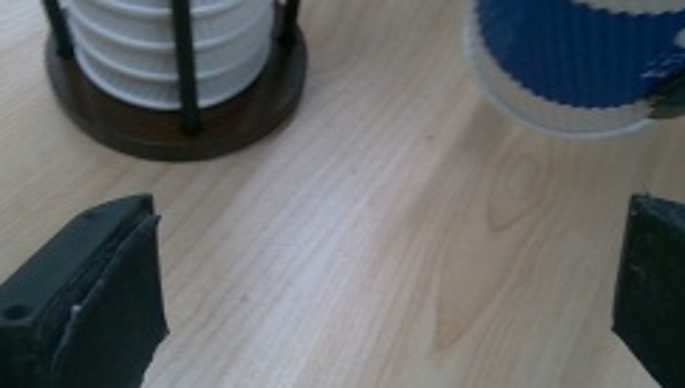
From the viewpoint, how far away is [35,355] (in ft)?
0.205

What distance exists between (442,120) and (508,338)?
0.102 metres

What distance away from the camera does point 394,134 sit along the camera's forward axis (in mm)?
264

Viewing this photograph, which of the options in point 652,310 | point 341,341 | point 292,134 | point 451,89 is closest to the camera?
point 652,310

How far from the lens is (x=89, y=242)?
0.262ft

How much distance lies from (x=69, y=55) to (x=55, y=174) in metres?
0.051

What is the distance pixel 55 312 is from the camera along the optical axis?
66 mm

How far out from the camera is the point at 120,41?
0.208 m

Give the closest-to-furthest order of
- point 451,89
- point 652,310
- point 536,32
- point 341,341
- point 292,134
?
point 652,310 < point 536,32 < point 341,341 < point 292,134 < point 451,89

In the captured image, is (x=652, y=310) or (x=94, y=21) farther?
(x=94, y=21)

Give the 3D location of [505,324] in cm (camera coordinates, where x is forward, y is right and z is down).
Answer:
(22.0, 5.8, 4.6)

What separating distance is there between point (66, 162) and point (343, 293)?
0.115 meters

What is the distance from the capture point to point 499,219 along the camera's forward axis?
24.7cm

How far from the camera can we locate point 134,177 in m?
0.229

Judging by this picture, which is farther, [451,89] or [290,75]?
[451,89]

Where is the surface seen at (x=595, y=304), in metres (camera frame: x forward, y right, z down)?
(0.231, 0.094, 0.041)

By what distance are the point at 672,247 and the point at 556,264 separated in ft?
0.520

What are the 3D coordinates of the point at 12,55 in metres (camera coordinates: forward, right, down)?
(0.253, -0.139, -0.058)

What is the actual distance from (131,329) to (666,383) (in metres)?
0.076

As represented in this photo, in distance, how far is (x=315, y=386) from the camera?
7.73 inches

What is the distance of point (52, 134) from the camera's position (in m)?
0.234

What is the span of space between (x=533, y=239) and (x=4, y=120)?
0.695 ft

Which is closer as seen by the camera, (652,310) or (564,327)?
(652,310)
